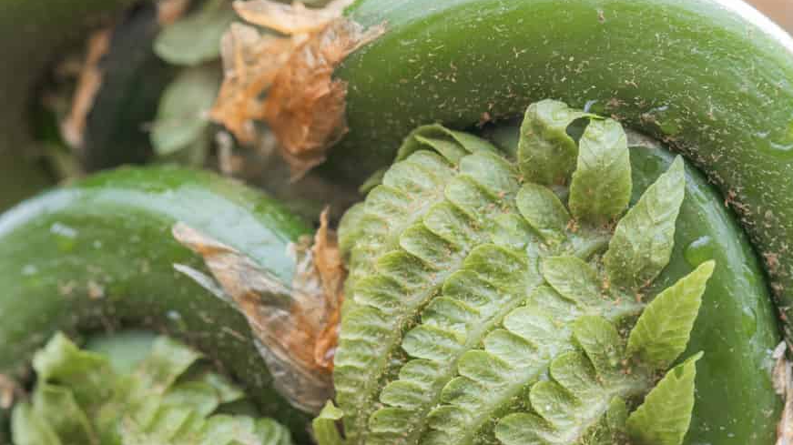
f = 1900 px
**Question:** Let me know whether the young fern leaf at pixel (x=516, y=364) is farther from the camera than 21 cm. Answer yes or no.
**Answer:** no

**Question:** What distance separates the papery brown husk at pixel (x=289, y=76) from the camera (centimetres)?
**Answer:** 11.5 cm

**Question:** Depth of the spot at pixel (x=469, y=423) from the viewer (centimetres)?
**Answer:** 10.2 cm

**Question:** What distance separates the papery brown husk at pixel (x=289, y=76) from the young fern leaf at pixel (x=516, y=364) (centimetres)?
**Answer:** 2.7 cm

